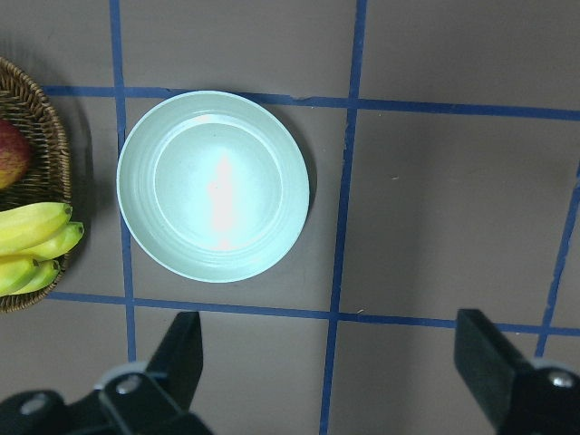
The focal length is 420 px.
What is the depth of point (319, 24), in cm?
40.8
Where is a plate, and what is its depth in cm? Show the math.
Position in the image: (212, 176)
Opposite edges: (117, 186), (308, 186)
Span in pixels = 308 − 117 = 191 px
Real span ≈ 19.4 cm
Distance = focal length × real span / span in pixels = 420 × 19.4 / 191 = 42.7 cm
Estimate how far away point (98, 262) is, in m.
0.48
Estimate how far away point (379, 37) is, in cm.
40.8
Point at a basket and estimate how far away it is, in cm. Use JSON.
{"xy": [24, 106], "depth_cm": 43.2}
